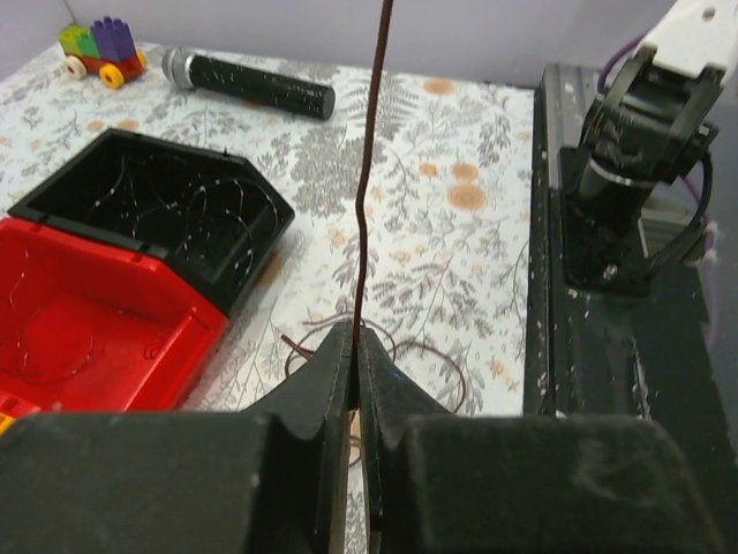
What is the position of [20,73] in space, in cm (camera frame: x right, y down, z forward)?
(-47.4, -28.9, 62.3)

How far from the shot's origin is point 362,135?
0.529 metres

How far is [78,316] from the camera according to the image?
370mm

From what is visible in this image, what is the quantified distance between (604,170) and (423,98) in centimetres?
26.9

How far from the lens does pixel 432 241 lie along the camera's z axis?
1.394 feet

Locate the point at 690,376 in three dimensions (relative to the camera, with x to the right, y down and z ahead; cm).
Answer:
(25.1, 7.3, 34.0)

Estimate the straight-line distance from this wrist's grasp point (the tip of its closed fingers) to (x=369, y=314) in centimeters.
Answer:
22.6

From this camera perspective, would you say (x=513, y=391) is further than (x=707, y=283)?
No

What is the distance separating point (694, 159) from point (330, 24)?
1.640 ft

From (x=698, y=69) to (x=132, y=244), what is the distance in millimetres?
414

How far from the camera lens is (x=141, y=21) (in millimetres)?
696

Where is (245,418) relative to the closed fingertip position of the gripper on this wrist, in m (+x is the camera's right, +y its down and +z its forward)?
(-0.009, -0.006, -0.111)

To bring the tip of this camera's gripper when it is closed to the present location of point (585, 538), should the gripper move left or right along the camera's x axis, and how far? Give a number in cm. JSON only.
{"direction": "right", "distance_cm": 1.6}

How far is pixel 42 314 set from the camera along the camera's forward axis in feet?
1.216

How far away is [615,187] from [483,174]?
0.135 m

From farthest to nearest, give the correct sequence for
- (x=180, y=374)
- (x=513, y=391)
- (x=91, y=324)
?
1. (x=91, y=324)
2. (x=513, y=391)
3. (x=180, y=374)

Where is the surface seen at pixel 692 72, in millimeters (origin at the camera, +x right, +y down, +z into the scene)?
(234, -147, 314)

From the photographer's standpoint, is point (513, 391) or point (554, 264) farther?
point (554, 264)

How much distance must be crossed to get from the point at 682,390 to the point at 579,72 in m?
0.464

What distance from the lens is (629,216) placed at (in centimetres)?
41.1

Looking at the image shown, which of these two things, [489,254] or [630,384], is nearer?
[630,384]

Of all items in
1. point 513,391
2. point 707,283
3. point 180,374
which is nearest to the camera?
point 180,374

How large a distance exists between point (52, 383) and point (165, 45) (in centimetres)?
59.6

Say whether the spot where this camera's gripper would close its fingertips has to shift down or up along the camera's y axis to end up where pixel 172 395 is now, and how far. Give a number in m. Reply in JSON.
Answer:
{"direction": "down", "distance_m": 0.058}

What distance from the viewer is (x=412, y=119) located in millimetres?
549

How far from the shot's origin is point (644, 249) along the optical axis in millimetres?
419

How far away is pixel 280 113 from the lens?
0.557 meters
